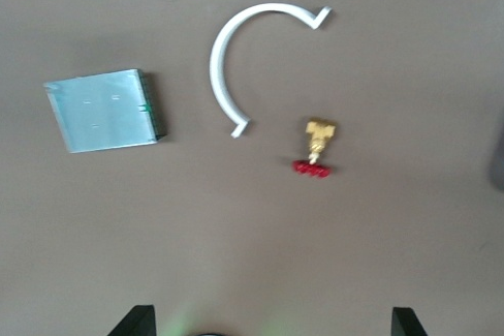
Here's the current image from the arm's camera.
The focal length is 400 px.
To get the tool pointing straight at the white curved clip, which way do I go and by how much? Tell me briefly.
Translate 1 cm right and 22 cm up.
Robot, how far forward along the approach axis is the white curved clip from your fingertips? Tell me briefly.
33 cm along the approach axis.
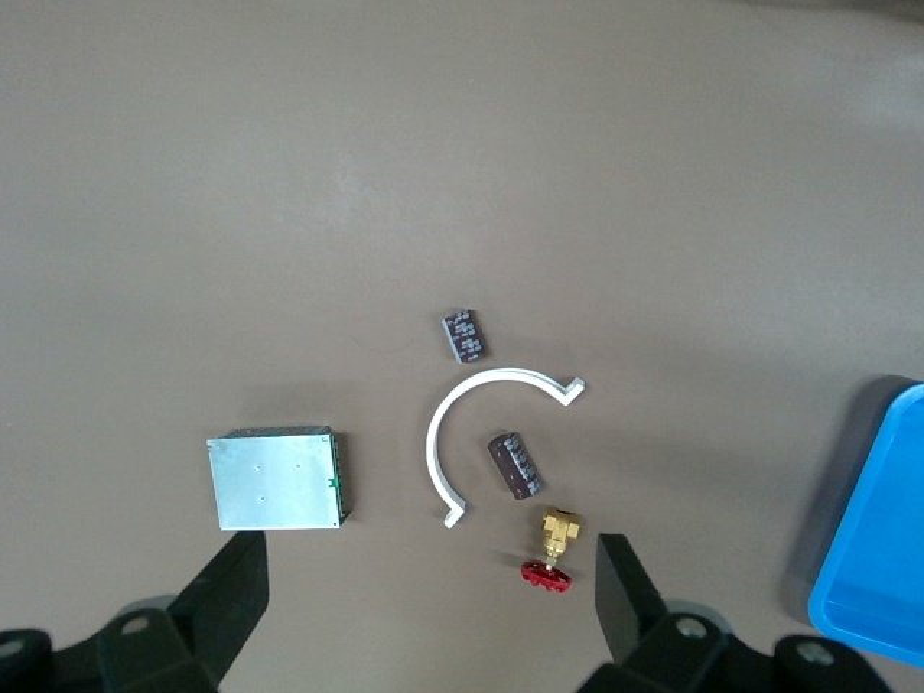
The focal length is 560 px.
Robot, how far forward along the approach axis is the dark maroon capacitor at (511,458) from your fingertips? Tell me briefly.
38 cm along the approach axis.
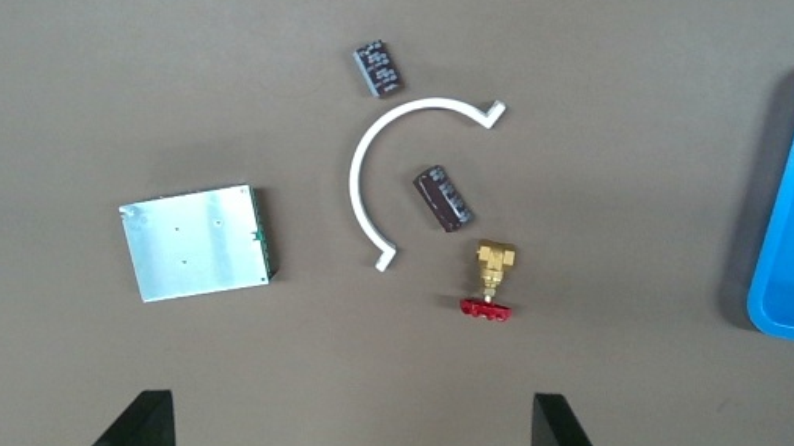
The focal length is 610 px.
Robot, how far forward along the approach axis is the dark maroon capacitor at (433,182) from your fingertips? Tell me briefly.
42 cm along the approach axis.
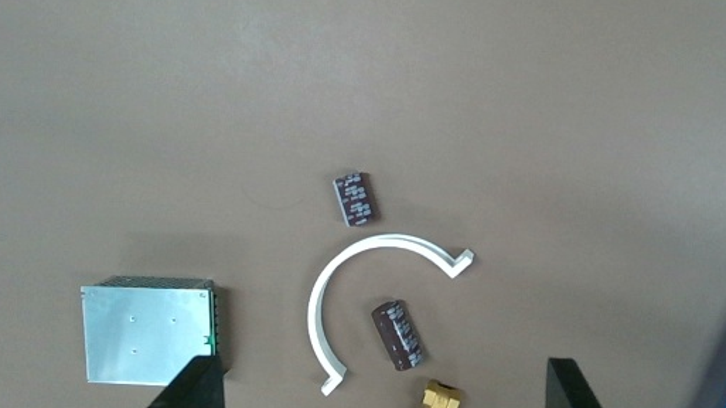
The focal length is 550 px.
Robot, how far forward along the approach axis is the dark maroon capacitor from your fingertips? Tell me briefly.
35 cm along the approach axis.
